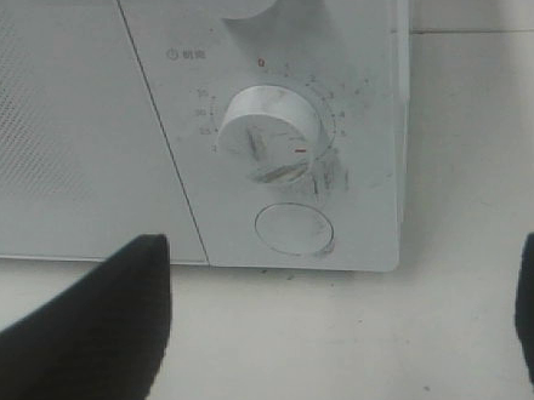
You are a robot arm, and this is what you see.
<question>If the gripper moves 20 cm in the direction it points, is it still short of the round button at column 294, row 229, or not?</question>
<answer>no</answer>
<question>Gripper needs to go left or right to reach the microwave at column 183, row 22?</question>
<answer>left</answer>
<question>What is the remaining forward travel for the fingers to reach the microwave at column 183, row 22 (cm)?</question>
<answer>11.0</answer>
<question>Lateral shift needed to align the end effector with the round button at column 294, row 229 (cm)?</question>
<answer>left 2.0</answer>
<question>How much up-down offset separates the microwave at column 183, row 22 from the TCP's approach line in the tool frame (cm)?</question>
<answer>up 2.9</answer>
